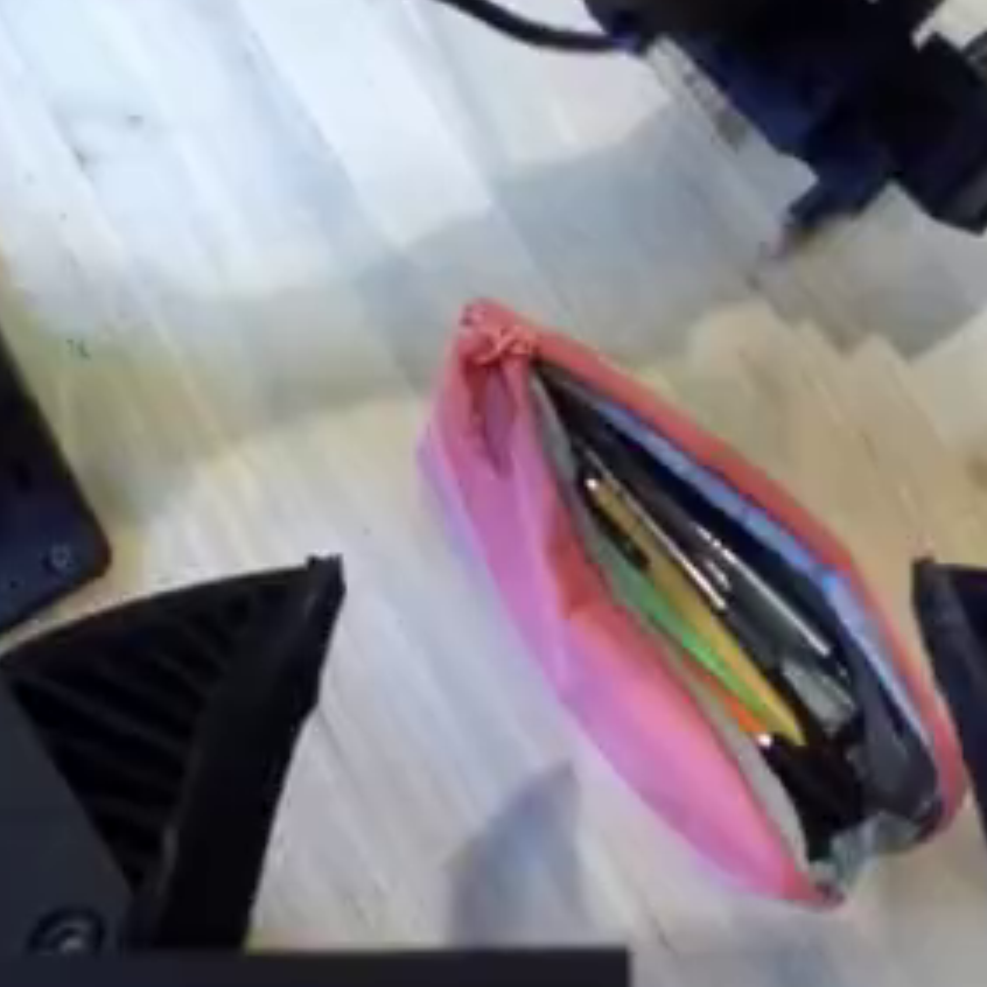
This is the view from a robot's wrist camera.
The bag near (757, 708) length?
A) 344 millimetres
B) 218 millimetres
B)
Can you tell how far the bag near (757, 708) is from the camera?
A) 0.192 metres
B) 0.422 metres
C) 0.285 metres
B)
